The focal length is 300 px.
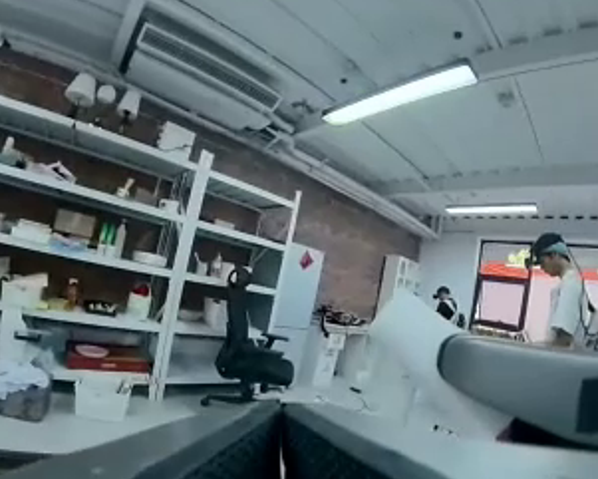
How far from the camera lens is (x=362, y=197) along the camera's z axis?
4.174 metres

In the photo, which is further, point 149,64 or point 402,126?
point 402,126

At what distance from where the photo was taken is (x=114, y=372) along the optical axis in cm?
184.5

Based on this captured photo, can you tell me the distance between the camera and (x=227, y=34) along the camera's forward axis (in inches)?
75.93

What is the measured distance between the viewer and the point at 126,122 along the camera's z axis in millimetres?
1956

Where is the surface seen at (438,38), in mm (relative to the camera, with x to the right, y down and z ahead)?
(958, -1358, 1760)

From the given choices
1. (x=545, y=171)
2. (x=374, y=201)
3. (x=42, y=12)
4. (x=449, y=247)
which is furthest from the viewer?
(x=449, y=247)

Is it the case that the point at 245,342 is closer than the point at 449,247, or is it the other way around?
the point at 245,342

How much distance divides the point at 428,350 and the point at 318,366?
3.409 metres

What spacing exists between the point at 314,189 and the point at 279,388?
2452mm

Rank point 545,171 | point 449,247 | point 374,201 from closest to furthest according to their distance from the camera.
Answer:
1. point 545,171
2. point 374,201
3. point 449,247

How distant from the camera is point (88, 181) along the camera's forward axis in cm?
217.2

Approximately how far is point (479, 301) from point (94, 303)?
559.2 cm

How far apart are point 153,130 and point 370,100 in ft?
6.378

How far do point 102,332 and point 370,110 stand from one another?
284.7 centimetres

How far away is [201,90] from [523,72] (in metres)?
2.352

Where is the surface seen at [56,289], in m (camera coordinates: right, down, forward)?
(-1.962, 0.393, 1.977)

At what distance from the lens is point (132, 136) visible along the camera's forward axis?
2438 millimetres

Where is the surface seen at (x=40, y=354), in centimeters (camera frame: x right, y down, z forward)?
(-164.6, 73.6, 144.8)

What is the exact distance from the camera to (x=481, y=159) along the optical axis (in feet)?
10.326

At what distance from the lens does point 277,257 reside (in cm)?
289.7

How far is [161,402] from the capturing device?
1.961 m

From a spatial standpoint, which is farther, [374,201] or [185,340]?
[374,201]
